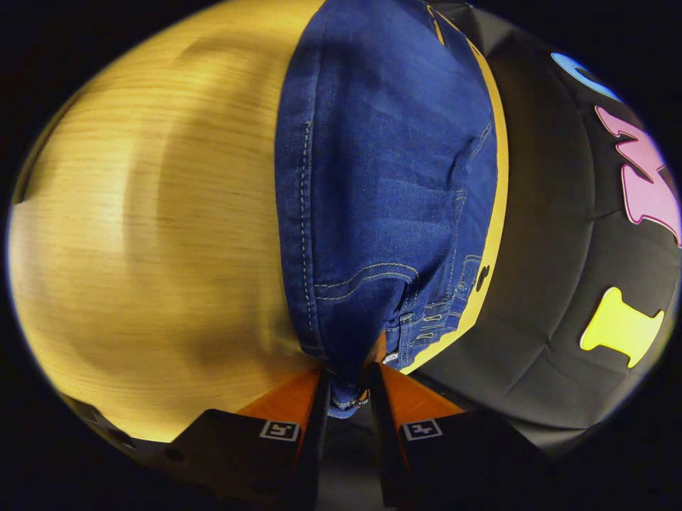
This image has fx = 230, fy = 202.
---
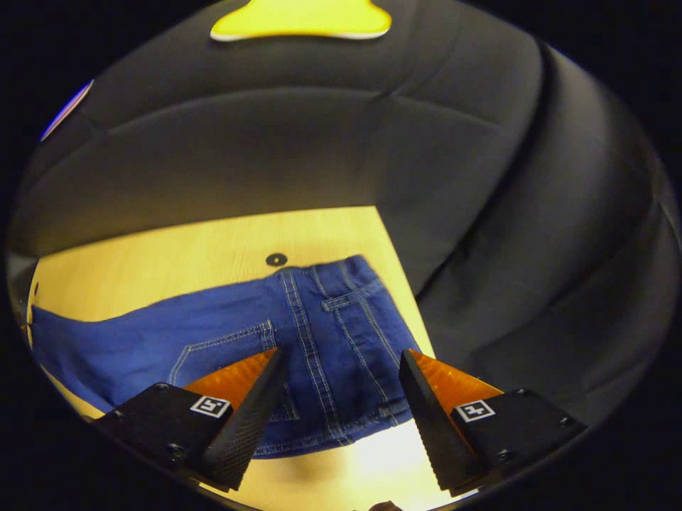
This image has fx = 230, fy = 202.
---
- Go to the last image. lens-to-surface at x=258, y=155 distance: 10.9 inches
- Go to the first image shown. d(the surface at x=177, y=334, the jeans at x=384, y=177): 5.3 inches
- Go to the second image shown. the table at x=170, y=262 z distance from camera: 10.9 inches
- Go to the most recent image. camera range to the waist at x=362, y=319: 8.2 inches
